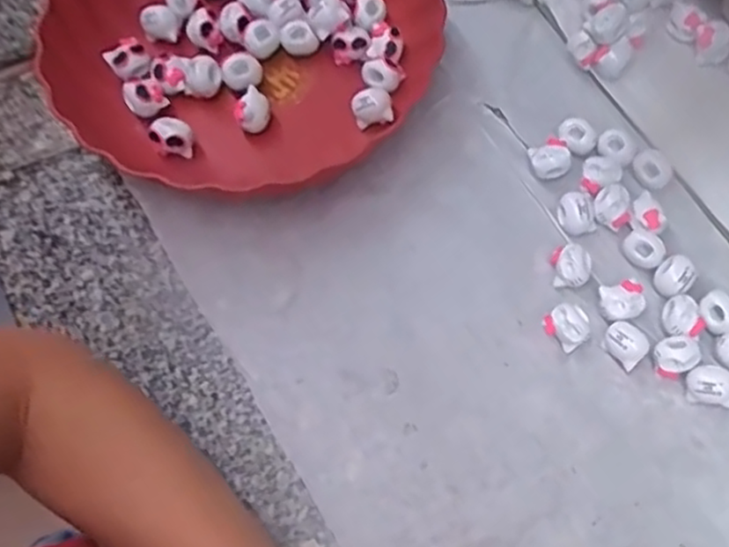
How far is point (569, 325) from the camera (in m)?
0.389
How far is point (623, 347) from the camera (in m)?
0.387
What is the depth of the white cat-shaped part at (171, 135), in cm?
43.5
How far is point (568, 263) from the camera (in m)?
0.404
